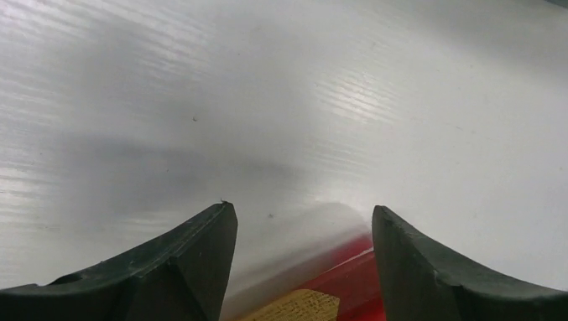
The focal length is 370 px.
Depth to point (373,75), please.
21.4cm

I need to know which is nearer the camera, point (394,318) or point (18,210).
point (394,318)

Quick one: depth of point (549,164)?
31.3cm

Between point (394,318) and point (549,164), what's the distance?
29.9cm

